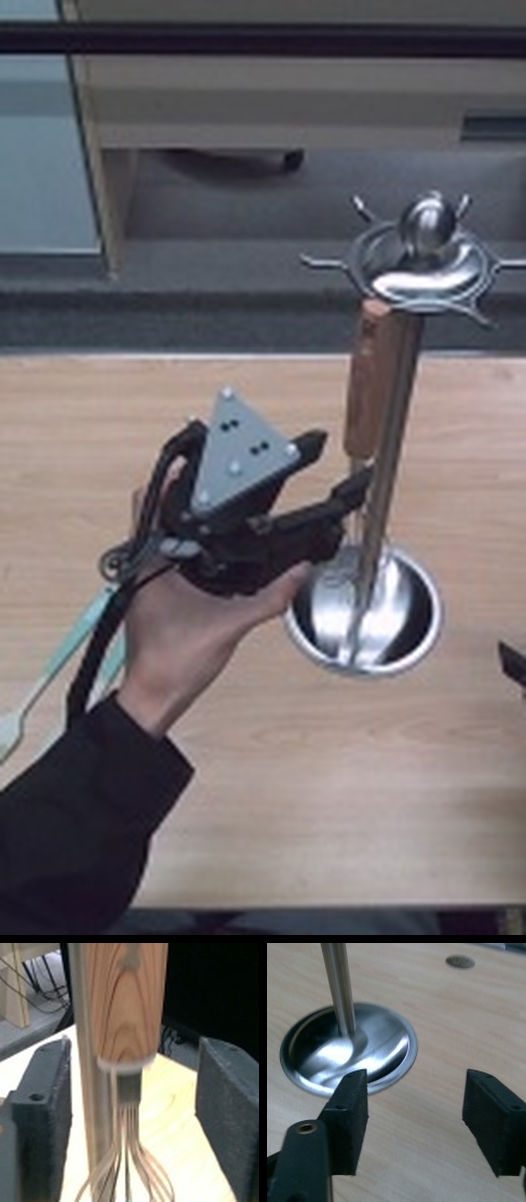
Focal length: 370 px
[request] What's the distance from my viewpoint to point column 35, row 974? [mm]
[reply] Around 1793 mm.
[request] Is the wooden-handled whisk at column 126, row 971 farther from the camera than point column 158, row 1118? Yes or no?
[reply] No.
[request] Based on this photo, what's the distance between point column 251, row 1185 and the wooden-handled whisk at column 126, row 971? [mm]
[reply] Close to 58 mm.
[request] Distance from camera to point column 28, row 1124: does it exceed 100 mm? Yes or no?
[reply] No.
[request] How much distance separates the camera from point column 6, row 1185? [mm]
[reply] Approximately 58 mm.
